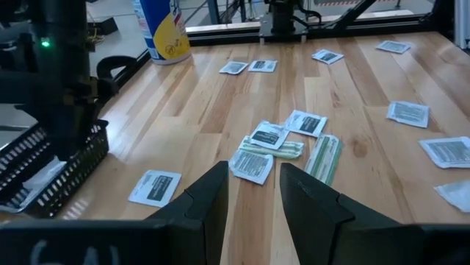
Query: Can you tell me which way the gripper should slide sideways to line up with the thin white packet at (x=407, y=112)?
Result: right
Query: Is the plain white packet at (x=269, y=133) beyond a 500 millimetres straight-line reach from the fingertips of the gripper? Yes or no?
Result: no
